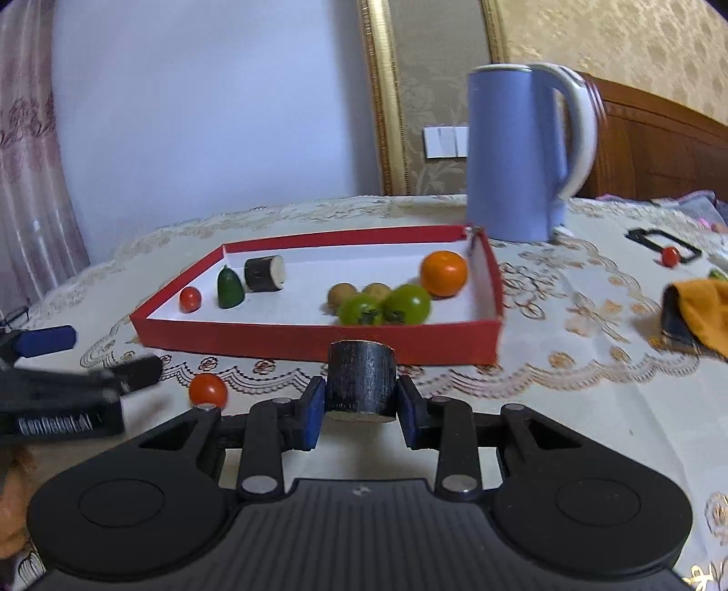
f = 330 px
The dark cylinder at (265, 273) appears at a camera distance of 0.330 meters.
From the viewpoint of this photo, the small red tomato at (190, 299) is 0.325 meters away.
The red tray at (319, 341) lies at roughly 0.227 meters from the camera.
